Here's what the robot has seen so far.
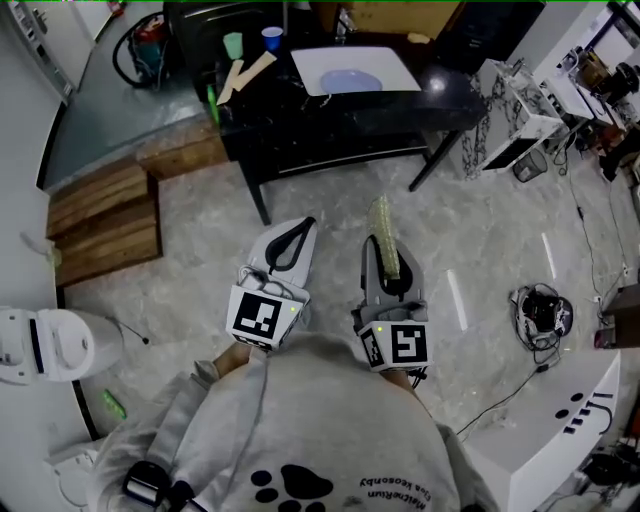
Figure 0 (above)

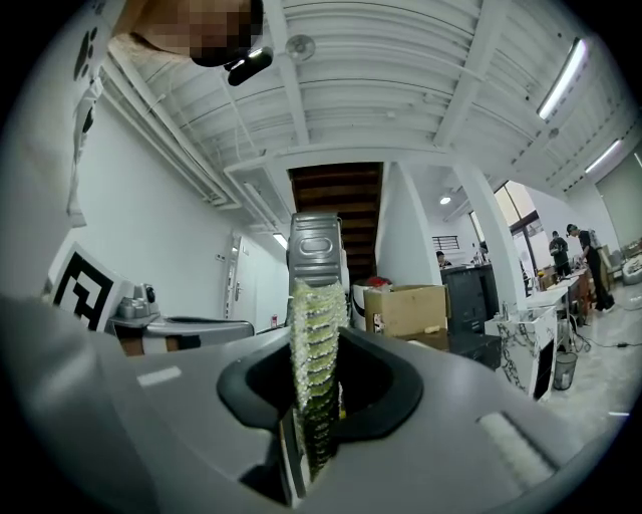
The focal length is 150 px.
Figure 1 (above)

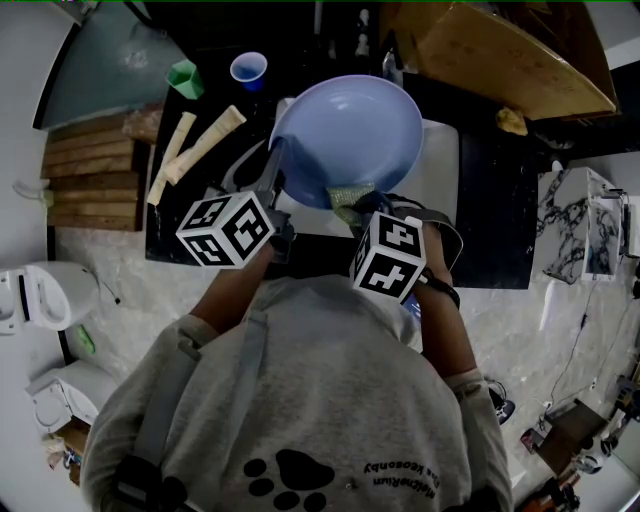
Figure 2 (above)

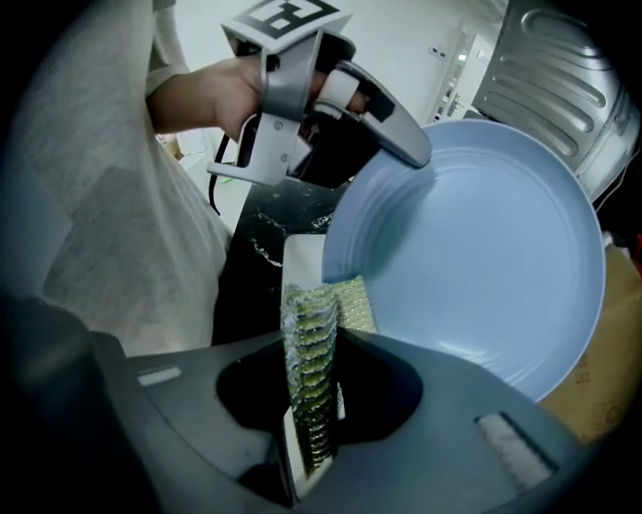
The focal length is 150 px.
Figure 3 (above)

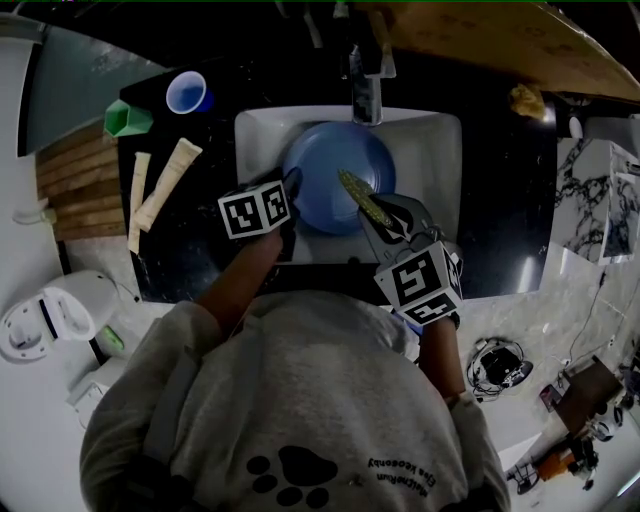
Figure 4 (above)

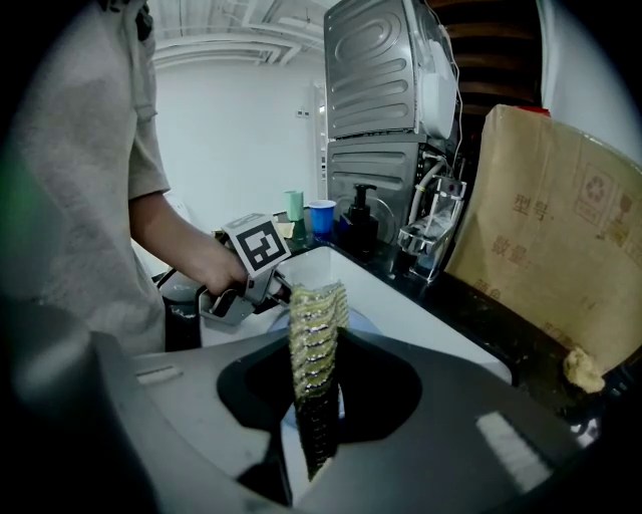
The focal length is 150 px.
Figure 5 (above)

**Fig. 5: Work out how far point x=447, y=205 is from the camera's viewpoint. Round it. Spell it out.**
Seventeen centimetres

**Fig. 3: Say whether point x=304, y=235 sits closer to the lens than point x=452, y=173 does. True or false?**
False

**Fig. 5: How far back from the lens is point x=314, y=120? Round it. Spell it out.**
One hundred eighty centimetres

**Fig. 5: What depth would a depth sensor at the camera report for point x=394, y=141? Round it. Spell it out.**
Forty-five centimetres

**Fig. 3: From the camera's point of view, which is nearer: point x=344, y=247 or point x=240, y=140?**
Point x=240, y=140

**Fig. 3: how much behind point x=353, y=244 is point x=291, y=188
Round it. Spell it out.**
Seventeen centimetres

